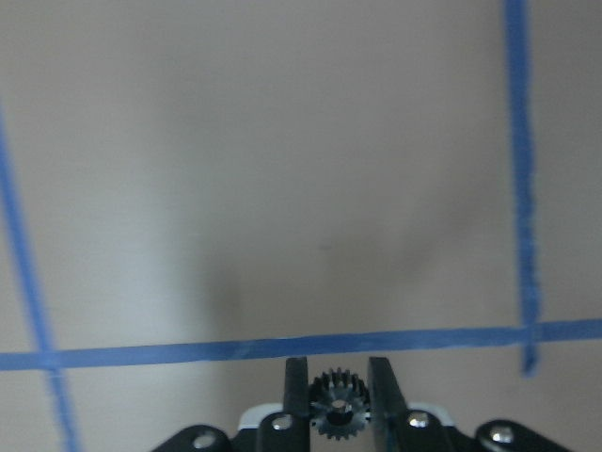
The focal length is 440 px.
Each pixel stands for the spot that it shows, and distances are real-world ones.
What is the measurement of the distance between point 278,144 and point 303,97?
2.7cm

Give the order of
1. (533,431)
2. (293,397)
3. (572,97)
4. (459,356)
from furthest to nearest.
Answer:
(459,356) → (572,97) → (293,397) → (533,431)

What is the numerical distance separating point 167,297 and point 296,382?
130mm

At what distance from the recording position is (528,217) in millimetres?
219

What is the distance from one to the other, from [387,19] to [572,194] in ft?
0.414

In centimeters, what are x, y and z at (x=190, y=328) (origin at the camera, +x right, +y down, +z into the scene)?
(-6.4, 5.7, 24.6)

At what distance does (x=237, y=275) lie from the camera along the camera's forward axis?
0.785ft

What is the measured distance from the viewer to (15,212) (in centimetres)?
24.2

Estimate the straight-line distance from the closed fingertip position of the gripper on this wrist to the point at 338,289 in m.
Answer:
0.079

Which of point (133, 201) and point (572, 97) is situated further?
point (133, 201)

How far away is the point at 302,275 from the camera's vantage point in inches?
9.29

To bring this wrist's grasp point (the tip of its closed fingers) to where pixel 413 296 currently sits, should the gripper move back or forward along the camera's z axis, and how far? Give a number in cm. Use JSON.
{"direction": "forward", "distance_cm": 7.3}

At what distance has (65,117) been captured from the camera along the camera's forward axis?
23.4 cm

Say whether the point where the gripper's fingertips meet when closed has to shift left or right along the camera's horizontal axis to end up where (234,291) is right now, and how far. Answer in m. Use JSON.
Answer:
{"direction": "left", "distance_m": 0.050}

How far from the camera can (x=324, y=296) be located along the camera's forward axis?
236mm

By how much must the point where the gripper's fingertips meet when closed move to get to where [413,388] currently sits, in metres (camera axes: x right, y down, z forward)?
(0.049, 0.033, 0.085)

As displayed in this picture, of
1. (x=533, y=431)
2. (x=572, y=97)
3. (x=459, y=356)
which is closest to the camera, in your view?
(x=533, y=431)

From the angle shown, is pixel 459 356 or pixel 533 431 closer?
pixel 533 431

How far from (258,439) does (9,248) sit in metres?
0.209

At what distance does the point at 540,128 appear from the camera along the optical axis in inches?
8.41

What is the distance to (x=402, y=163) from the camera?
0.734 feet

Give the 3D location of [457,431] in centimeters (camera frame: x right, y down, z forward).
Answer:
(4.2, 5.5, 11.8)

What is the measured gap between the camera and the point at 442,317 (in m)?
0.233

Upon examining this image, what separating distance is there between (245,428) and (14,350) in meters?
0.205

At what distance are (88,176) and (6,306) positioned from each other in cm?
9.1

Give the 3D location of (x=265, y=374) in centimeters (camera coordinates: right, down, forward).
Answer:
(-2.1, 8.2, 24.4)

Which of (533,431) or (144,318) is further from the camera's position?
(144,318)
